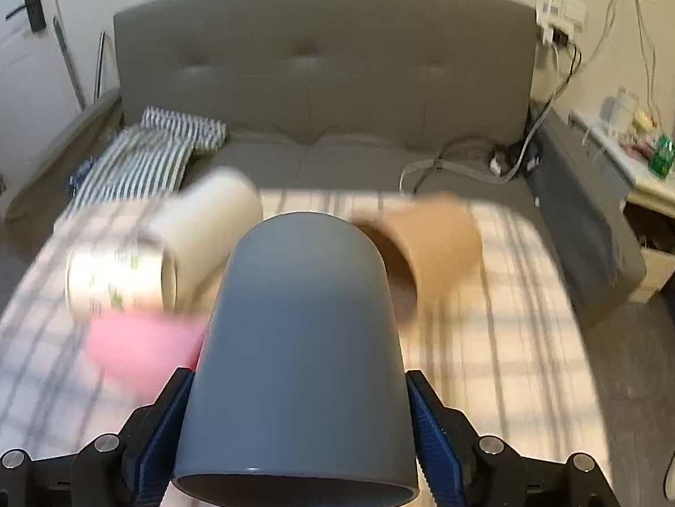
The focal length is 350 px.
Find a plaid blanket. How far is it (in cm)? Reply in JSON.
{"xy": [502, 352], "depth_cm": 23.9}
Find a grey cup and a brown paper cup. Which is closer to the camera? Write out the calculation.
Grey cup: at (298, 424), depth ≈ 7.3 cm
Brown paper cup: at (429, 245), depth ≈ 21.3 cm
Depths: 7.3 < 21.3
Closer to the camera: grey cup
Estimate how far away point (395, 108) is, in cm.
76.8
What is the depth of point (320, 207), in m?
0.362
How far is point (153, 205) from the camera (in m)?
0.387
